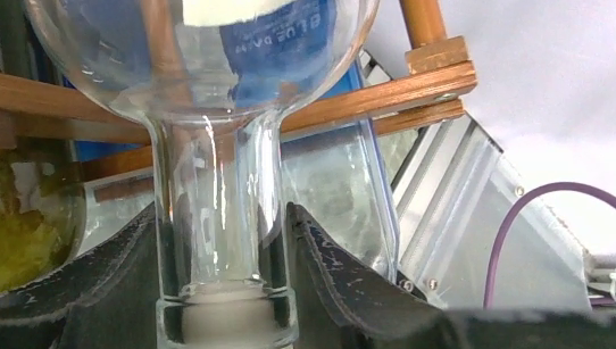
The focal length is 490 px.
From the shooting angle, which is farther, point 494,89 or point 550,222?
point 550,222

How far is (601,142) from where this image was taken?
48.2 cm

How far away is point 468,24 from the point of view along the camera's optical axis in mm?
444

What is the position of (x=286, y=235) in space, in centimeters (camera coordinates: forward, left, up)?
(13.2, 0.6, -1.6)

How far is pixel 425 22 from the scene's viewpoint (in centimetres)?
17.7

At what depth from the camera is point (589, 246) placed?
603 mm

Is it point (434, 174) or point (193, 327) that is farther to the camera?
point (434, 174)

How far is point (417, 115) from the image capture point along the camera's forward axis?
26.9 cm

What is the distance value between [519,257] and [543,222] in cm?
5.8

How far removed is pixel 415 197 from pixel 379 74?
0.412ft

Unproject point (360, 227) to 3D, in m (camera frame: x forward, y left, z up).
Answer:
(0.222, -0.023, -0.023)

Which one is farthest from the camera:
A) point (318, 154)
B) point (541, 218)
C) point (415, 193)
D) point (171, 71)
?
point (541, 218)

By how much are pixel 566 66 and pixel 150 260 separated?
43.0cm

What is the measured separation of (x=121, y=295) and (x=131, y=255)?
0.054 feet

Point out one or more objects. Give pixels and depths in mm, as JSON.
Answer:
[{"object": "reddish-brown wooden rack", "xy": [0, 94], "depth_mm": 102}]

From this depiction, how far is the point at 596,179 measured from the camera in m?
0.520

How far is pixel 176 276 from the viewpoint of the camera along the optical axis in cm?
11.4

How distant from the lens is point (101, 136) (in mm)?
154
